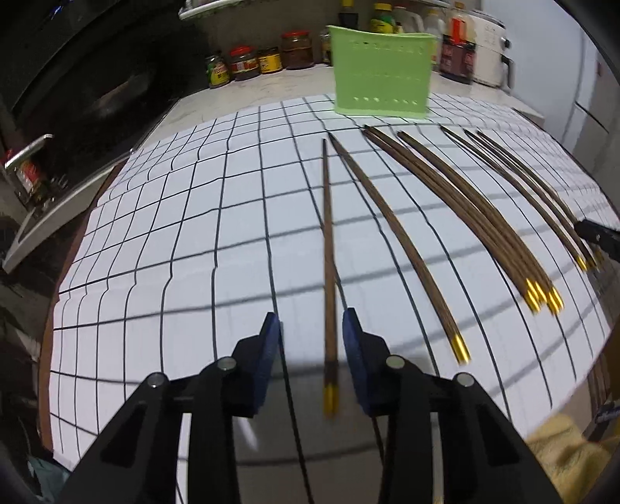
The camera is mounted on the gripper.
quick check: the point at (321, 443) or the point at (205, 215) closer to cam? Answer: point at (321, 443)
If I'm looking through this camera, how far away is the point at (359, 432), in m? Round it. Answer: 0.09
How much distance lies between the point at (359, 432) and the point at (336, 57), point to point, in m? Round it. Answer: 0.36
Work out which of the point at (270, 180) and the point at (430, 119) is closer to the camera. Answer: point at (270, 180)
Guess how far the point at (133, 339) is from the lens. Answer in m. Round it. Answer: 0.13
